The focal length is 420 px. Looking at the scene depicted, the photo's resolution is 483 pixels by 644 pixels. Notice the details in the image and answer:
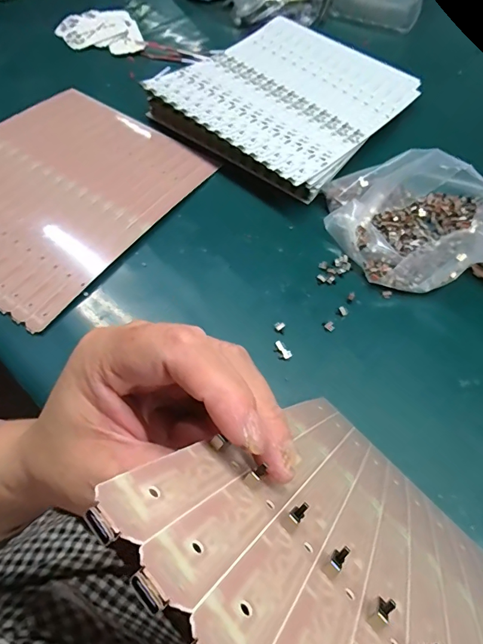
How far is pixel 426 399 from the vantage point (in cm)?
36.6

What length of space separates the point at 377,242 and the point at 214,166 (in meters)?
0.210

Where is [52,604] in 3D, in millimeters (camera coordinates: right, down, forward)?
(-141, 210, 313)

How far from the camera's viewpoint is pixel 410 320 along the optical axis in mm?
406

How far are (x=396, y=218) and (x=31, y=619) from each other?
48.4cm

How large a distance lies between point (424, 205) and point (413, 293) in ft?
0.424

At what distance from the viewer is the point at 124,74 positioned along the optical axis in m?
0.597

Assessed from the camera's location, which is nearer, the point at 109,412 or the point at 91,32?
the point at 109,412

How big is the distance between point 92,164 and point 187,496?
17.74 inches

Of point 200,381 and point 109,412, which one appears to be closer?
point 200,381

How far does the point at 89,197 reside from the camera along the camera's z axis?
0.449 meters

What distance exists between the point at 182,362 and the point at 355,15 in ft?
2.503

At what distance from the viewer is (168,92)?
50.1 cm

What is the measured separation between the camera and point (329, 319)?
15.76 inches

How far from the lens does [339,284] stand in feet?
1.386

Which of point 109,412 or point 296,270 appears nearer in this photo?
point 109,412

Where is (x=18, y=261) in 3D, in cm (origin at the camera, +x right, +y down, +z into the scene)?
(-21.2, -5.7, 39.9)

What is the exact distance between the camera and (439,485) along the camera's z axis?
33.3 cm

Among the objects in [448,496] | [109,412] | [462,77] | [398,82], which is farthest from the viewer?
[462,77]

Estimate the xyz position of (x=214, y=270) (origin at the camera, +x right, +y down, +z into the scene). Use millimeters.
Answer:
(-27, -51, 424)

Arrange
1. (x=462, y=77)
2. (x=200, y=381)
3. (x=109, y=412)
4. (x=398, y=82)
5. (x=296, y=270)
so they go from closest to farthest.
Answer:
(x=200, y=381) < (x=109, y=412) < (x=296, y=270) < (x=398, y=82) < (x=462, y=77)

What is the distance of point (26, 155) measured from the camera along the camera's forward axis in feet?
1.560

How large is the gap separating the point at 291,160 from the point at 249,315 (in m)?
0.188
